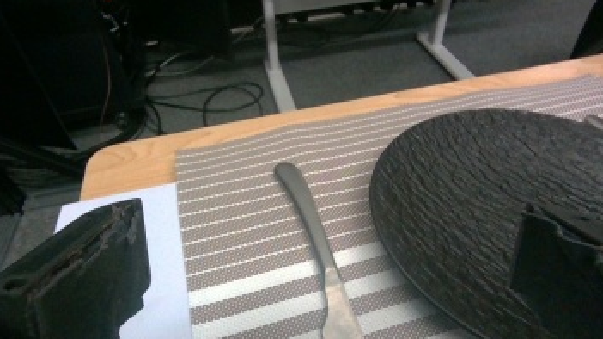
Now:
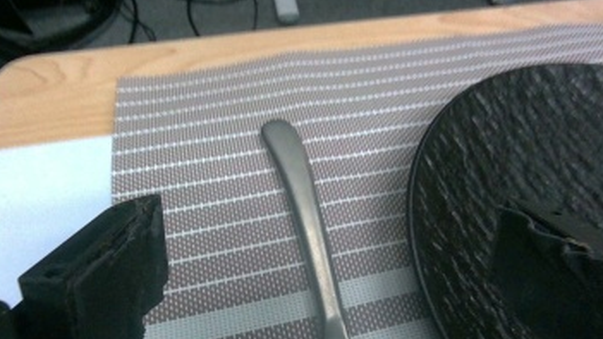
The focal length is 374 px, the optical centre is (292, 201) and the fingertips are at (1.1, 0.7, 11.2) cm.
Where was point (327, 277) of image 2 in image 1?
[325, 248]
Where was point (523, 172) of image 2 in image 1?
[450, 177]
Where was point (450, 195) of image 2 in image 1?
[400, 191]
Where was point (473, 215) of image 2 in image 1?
[417, 203]
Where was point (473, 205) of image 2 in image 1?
[416, 197]
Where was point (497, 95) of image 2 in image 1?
[427, 132]
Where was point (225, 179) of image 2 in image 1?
[253, 201]
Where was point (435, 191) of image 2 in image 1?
[389, 190]
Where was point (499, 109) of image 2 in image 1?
[429, 140]
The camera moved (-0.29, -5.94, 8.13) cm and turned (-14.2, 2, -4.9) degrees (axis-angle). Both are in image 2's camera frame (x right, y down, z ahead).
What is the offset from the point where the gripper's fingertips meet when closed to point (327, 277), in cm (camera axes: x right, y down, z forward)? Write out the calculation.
Same point in image 1: (325, 248)
Lens distortion: small
Without the rotation = (325, 248) rotated by (14.2, -2, 4.9) degrees = (312, 157)
Parallax in y = 157 - 277 = -120 px
Pixels from centre = 157 - 201 = -44 px
Depth = (focal length × move down - pixels from centre × move ahead) / parallax = (374 × (-5.94) - (-44) × 8.13) / (-120) = (-2221.56 - (-357.72)) / (-120) = -1863.84 / (-120) = 15.5 cm
Right of the camera = (x - centre x) × depth / focal length = (327 - 292) × 15.5 / 374 = 1.5 cm
Down from the camera = (y - centre y) × depth / focal length = (277 - 201) × 15.5 / 374 = 3.1 cm
From the fingertips = (right, down, depth) - fingertips = (1.5, 3.1, 15.5) - (1.1, 0.7, 11.2) = (0.4, 2.4, 4.3) cm
Between the fingers? no
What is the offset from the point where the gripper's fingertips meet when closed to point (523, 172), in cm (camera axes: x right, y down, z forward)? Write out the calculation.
Same point in image 1: (450, 177)
Lens distortion: small
Without the rotation = (450, 177) rotated by (14.2, -2, 4.9) degrees = (447, 95)
Parallax in y = 95 - 172 = -77 px
Pixels from centre = 95 - 201 = -106 px
Depth = (focal length × move down - pixels from centre × move ahead) / parallax = (374 × (-5.94) - (-106) × 8.13) / (-77) = (-2221.56 - (-861.78)) / (-77) = -1359.78 / (-77) = 17.7 cm
Right of the camera = (x - centre x) × depth / focal length = (523 - 292) × 17.7 / 374 = 10.9 cm
Down from the camera = (y - centre y) × depth / focal length = (172 - 201) × 17.7 / 374 = -1.4 cm
From the fingertips = (right, down, depth) - fingertips = (10.9, -1.4, 17.7) - (1.1, 0.7, 11.2) = (9.8, -2.1, 6.5) cm
Between the fingers? no
